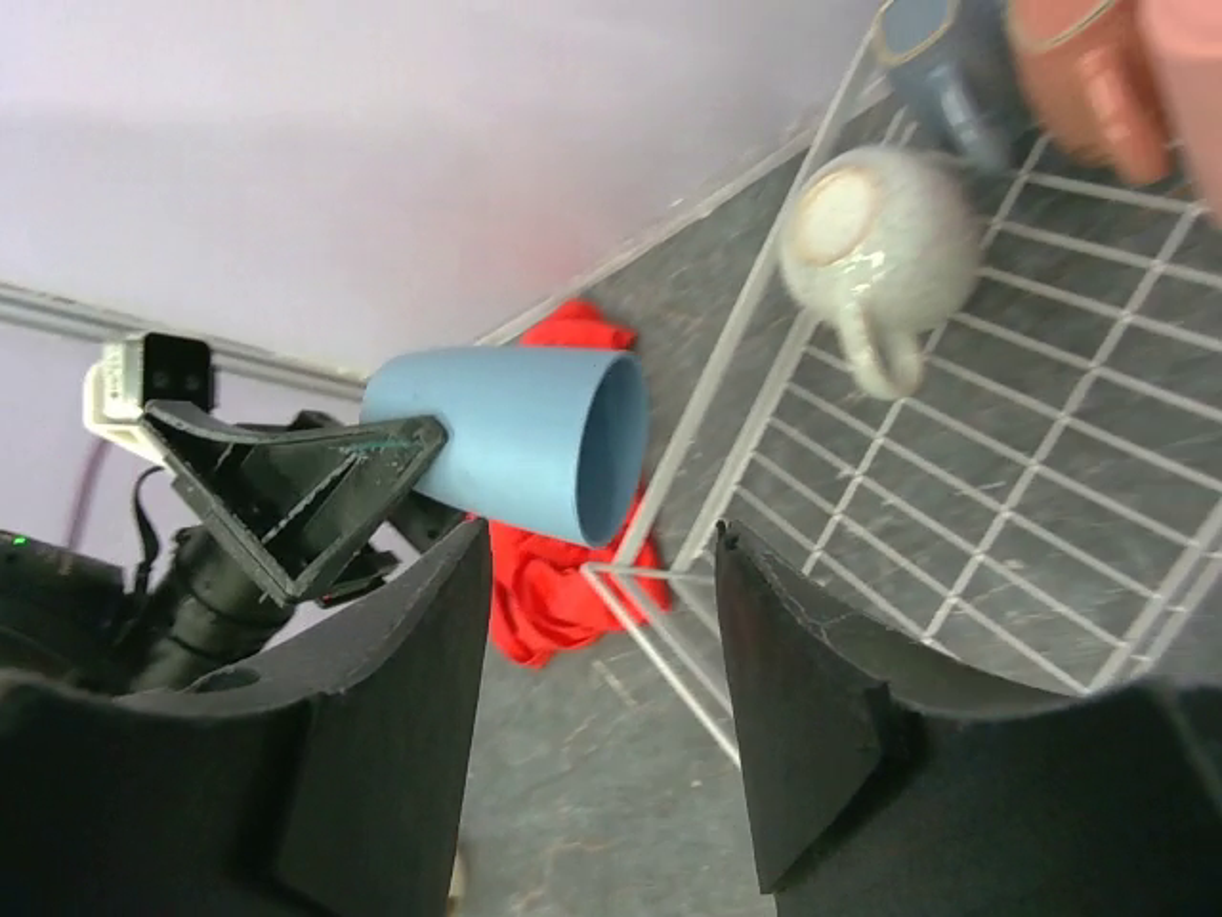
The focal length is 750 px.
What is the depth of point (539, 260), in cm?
73.4
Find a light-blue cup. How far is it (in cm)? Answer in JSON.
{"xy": [541, 457], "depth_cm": 26.0}
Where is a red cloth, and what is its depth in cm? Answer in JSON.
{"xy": [548, 612], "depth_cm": 66.3}
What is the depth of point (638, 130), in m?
0.562
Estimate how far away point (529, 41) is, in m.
0.487
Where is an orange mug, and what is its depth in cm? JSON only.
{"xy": [1079, 52], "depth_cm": 30.3}
